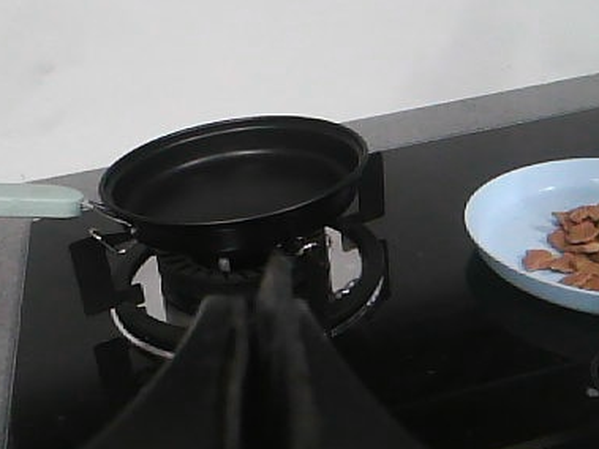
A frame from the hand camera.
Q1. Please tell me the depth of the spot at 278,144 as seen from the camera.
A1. 54.2cm.

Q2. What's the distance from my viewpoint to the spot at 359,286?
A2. 47.9cm.

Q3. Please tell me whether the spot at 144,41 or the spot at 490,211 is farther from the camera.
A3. The spot at 144,41.

